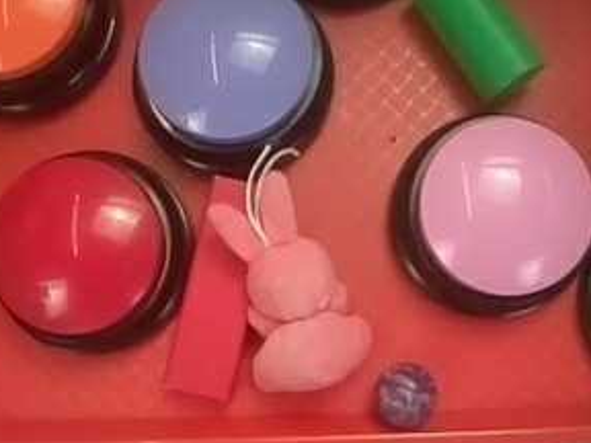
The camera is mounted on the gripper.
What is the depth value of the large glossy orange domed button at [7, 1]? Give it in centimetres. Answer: 29.6 centimeters
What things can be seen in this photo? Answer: There are several domed push buttons with black bases, a pink plush rabbit with a white string loop, a red block, a green cylinder and a small swirled ball on a red surface.
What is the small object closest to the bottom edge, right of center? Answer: A swirled, marble-like ball
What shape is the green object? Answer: The green object is a cylinder.
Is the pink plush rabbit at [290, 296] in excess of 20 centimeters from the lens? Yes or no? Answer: yes
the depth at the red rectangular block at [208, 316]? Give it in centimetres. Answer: 28.7 centimeters
